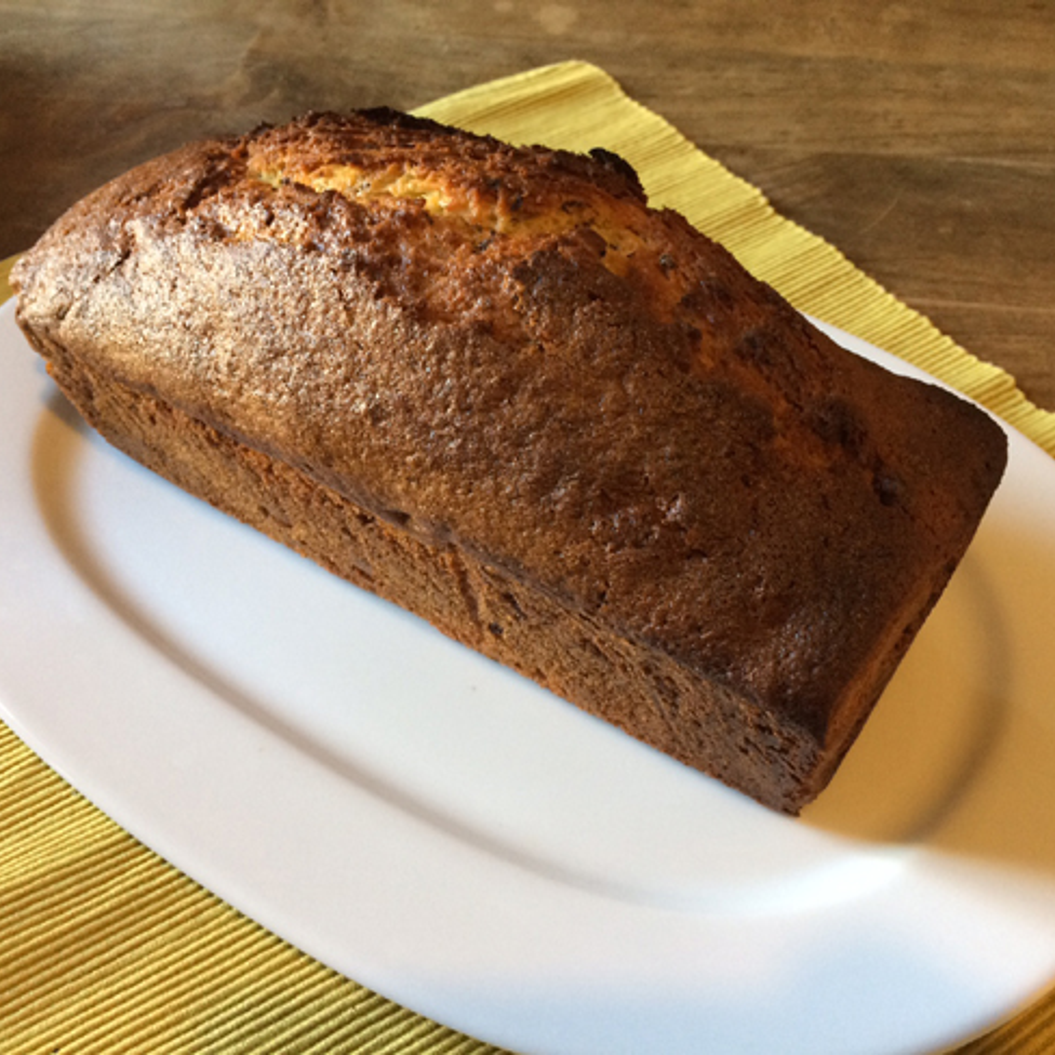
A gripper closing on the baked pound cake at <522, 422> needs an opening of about 4.6 inches.
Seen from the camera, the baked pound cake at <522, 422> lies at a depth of 15.2 inches.
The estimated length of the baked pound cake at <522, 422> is 8.9 inches.
